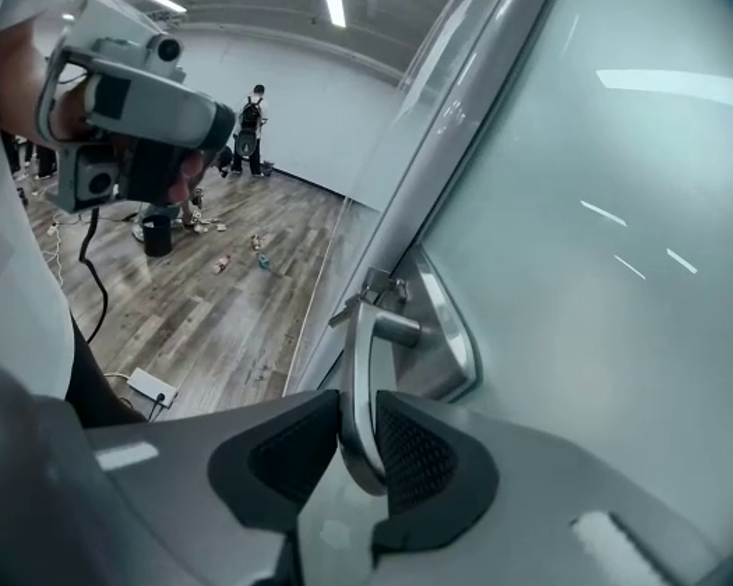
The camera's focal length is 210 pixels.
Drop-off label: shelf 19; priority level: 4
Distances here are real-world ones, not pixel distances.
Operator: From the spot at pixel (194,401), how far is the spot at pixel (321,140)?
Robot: About 4.03 m
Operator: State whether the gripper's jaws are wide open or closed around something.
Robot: Closed around a metal handle
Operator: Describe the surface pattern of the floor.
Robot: Wood-grain planks
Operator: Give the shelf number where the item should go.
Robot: The item should go on shelf 19.
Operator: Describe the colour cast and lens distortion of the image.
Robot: Cool greenish tint, wide-angle distortion
